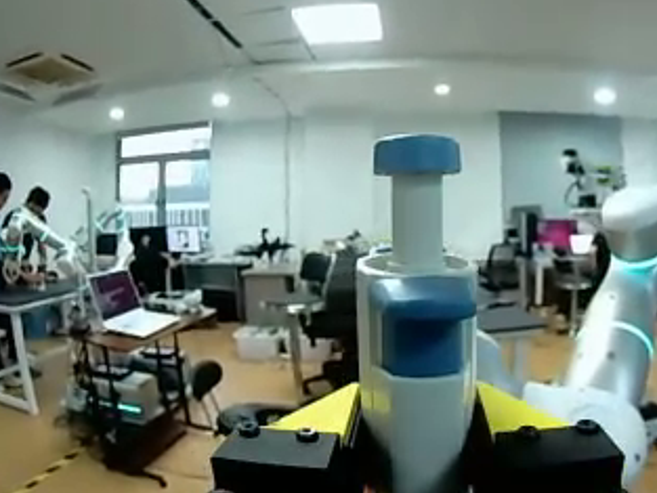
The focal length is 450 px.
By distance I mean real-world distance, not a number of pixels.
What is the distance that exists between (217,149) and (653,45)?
16.476 ft

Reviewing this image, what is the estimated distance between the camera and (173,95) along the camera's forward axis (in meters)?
4.305

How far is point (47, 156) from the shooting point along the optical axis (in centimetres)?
464.5

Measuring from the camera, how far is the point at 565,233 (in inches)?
191.75

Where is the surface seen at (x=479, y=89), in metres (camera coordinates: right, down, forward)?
(1.532, -1.641, 4.231)

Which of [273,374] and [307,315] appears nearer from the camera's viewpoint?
[307,315]

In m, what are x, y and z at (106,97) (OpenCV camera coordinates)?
(-2.309, -1.424, 3.928)

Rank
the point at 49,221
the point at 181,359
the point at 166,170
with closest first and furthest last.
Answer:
the point at 181,359
the point at 49,221
the point at 166,170

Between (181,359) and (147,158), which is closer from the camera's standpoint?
(181,359)

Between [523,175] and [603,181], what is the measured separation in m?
3.177

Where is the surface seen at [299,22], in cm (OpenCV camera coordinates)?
(-25.9, -155.3, 284.2)

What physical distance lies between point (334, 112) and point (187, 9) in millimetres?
2919

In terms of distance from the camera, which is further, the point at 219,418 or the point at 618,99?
the point at 618,99

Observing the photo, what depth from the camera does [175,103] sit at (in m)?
4.597

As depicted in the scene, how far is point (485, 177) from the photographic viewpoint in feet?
16.884

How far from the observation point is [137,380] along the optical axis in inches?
95.53

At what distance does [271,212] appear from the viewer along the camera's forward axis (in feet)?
17.894

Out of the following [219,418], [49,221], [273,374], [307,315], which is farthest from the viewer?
[49,221]

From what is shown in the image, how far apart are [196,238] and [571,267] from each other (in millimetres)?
4493

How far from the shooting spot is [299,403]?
9.279 feet

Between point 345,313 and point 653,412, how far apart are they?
1958mm

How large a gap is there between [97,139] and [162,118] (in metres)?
1.406

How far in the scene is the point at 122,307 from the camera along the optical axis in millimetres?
2059
